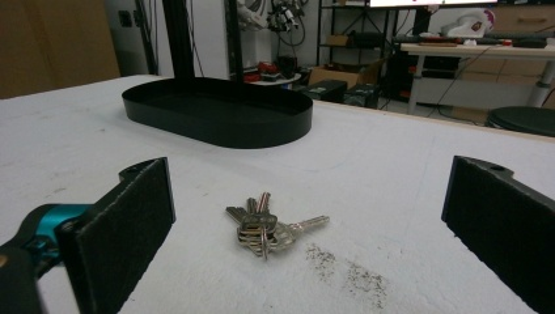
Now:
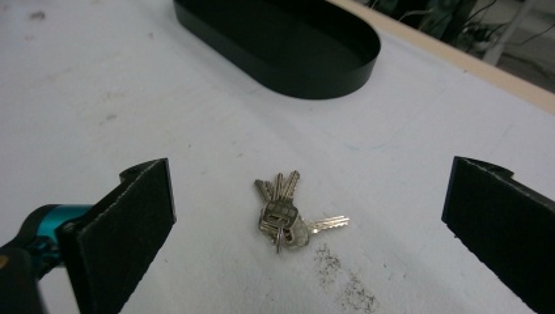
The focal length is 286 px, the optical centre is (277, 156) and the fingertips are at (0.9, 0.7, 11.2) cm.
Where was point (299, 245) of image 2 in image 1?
[285, 243]
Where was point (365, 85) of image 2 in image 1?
[309, 133]
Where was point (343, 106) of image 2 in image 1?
[295, 147]
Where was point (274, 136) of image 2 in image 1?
[237, 175]
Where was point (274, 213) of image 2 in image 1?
[252, 224]
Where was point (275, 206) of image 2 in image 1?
[252, 218]
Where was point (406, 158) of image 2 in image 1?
[363, 169]
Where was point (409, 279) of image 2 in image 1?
[406, 252]
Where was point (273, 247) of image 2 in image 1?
[259, 259]
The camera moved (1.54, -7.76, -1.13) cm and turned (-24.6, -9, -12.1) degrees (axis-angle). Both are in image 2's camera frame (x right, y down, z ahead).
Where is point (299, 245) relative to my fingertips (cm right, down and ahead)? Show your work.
Match in image 1: (285, 243)
Lens distortion: small
Corrected for the turn = (285, 243) rotated by (24.6, 9, 12.1) degrees = (325, 123)
Parallax in y = 123 - 245 = -122 px
Pixels from centre = 123 - 156 = -33 px
Depth = (focal length × move down - pixels from centre × move ahead) / parallax = (286 × (-7.76) - (-33) × (-1.13)) / (-122) = (-2219.36 - 37.29) / (-122) = -2256.65 / (-122) = 18.5 cm
Right of the camera = (x - centre x) × depth / focal length = (299 - 277) × 18.5 / 286 = 1.4 cm
Down from the camera = (y - centre y) × depth / focal length = (245 - 156) × 18.5 / 286 = 5.8 cm
From the fingertips = (right, down, depth) - fingertips = (1.4, 5.8, 18.5) - (0.9, 0.7, 11.2) = (0.5, 5.1, 7.3) cm
Is that point where the fingertips would close? no
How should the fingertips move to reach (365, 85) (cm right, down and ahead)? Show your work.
Match in image 1: (309, 133)
Lens distortion: small
Corrected for the turn = (309, 133) rotated by (24.6, 9, 12.1) degrees = (383, 8)
Parallax in y = 8 - 85 = -77 px
Pixels from centre = 8 - 156 = -148 px
Depth = (focal length × move down - pixels from centre × move ahead) / parallax = (286 × (-7.76) - (-148) × (-1.13)) / (-77) = (-2219.36 - 167.24) / (-77) = -2386.6 / (-77) = 31.0 cm
Right of the camera ≈ 9.7 cm
Down from the camera ≈ -7.7 cm
From the fingertips = (right, down, depth) - fingertips = (9.7, -7.7, 31.0) - (0.9, 0.7, 11.2) = (8.8, -8.4, 19.8) cm
Is that point where the fingertips would close? no
